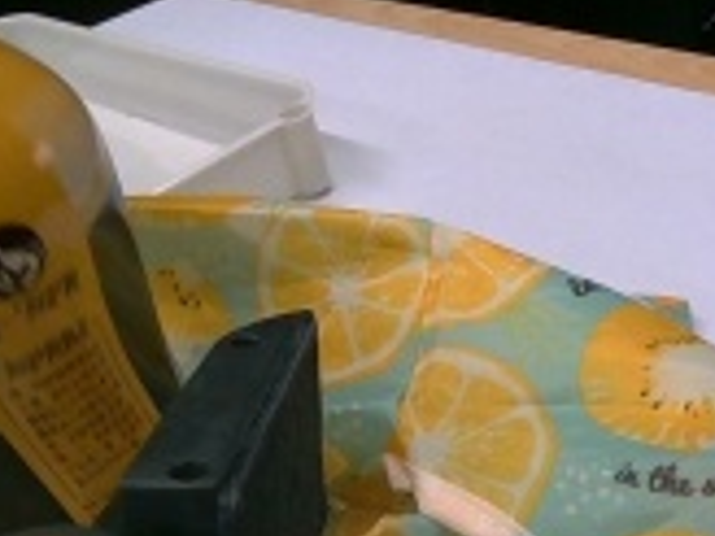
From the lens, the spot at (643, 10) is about 163.1 cm away.
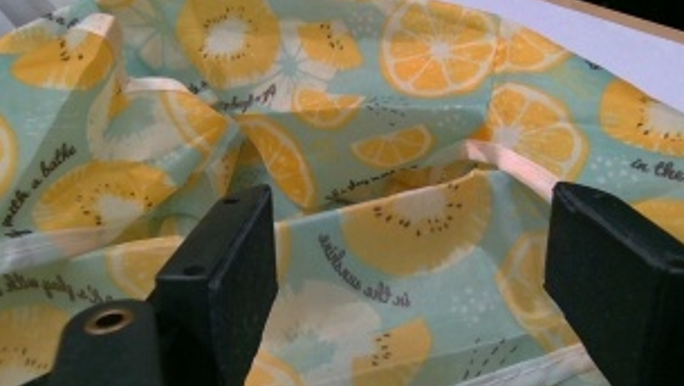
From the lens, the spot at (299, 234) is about 14.3 cm away.
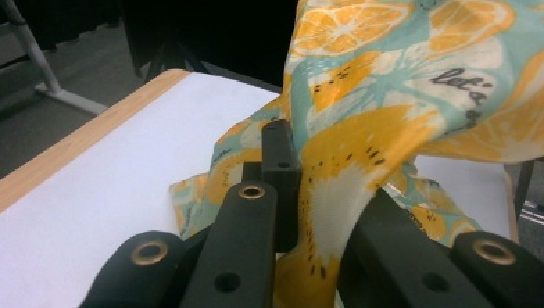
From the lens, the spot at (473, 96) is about 7.0 cm away.
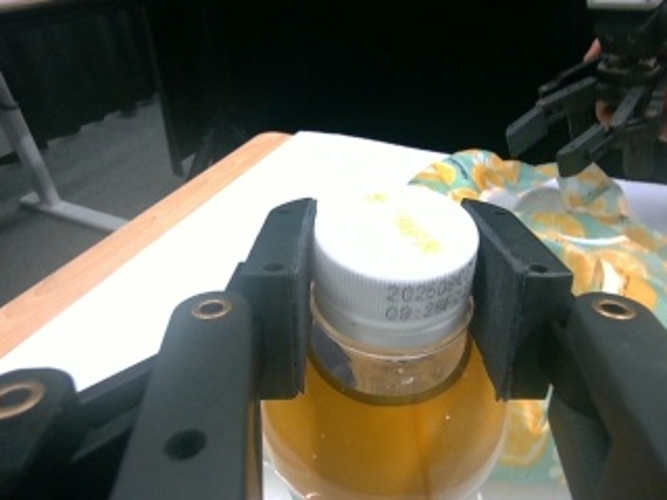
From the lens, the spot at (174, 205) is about 51.0 cm away.
